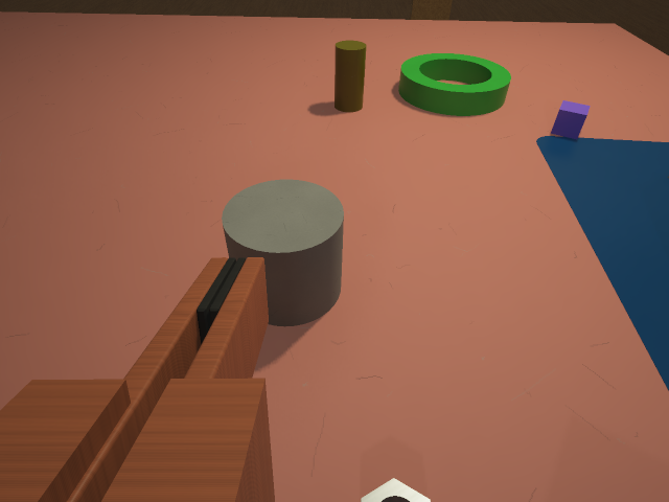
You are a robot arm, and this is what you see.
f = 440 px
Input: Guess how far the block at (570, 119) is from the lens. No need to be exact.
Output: ~40 centimeters.
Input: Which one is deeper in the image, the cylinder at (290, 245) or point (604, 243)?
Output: Point (604, 243).
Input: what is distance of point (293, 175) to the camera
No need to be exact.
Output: ~35 centimeters.
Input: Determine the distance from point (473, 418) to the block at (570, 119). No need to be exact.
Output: ~32 centimeters.
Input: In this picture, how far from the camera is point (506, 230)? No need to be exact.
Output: ~30 centimeters.
